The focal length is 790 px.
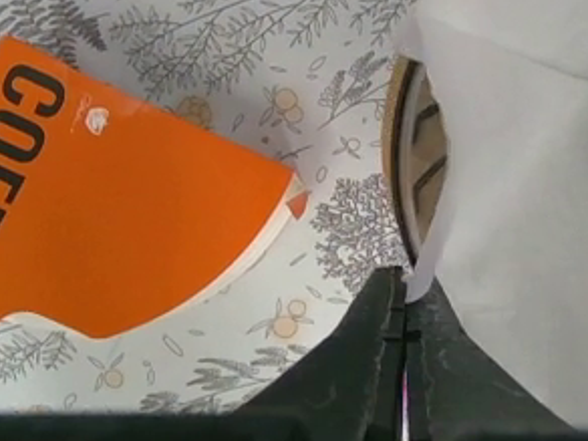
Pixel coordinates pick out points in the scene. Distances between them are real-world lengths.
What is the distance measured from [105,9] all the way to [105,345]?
0.159 m

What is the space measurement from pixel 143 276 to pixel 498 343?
0.621ft

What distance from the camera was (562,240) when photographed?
0.496ft

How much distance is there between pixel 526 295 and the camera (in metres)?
0.155

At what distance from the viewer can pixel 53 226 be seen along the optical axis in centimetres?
32.3

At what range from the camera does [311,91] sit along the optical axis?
0.357 meters

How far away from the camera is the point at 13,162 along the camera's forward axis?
32.7cm

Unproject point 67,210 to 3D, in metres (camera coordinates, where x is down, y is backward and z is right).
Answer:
(-0.004, -0.324, -0.087)

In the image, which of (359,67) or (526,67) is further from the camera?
(359,67)

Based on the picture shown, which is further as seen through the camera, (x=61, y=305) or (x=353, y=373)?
(x=61, y=305)

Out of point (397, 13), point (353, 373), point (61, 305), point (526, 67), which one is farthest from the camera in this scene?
point (397, 13)

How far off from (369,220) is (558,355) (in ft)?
0.682

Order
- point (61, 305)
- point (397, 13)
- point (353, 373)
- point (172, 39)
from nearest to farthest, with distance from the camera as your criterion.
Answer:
1. point (353, 373)
2. point (61, 305)
3. point (397, 13)
4. point (172, 39)

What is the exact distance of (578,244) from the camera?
151mm

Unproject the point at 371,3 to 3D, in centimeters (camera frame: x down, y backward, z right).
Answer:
(-9.7, -34.4, 3.5)

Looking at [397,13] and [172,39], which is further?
[172,39]

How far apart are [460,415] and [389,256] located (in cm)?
28.7

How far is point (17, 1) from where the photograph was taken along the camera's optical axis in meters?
0.376

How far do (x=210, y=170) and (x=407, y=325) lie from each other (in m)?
0.213

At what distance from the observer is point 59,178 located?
32.5cm

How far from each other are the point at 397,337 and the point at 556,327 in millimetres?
64

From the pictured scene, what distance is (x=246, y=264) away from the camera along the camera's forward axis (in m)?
0.375

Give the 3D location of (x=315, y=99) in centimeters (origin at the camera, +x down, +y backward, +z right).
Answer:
(-5.5, -35.7, 1.0)
